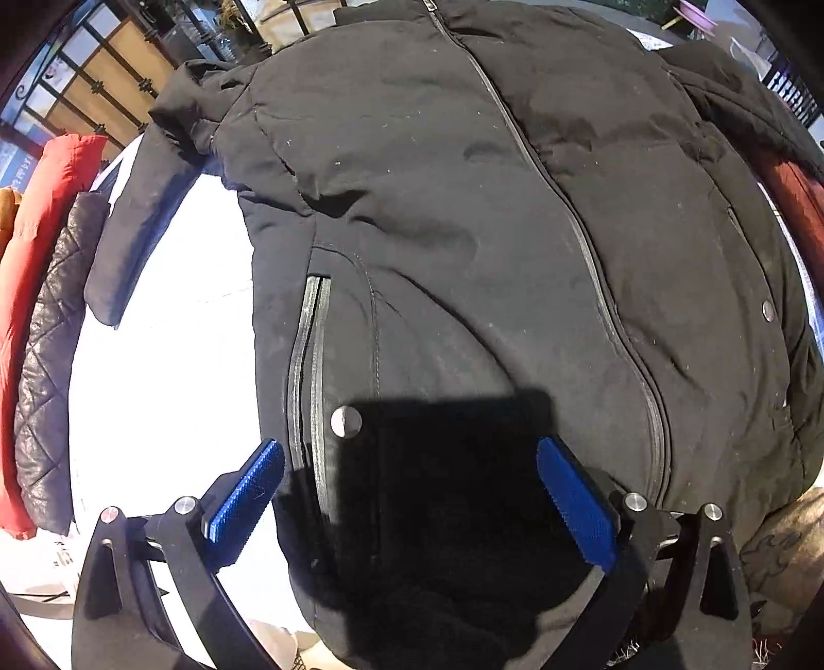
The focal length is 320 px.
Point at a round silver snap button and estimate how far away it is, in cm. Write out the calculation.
Location: (345, 421)
Opposite edges: (330, 422), (362, 422)
Apparent size = 362 - 330 = 32 px
Real size ≈ 1.5 cm
Distance = focal length × real size / apparent size = 320 × 1.5 / 32 = 15.0 cm
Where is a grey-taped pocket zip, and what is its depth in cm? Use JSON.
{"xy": [309, 371], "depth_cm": 15.5}
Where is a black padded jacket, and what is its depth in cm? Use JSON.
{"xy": [464, 217], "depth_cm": 16.3}
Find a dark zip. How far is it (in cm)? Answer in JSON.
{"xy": [582, 243], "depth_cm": 14.8}
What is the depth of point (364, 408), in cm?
14.5
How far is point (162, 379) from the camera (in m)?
0.201
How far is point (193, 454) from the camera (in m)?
0.185
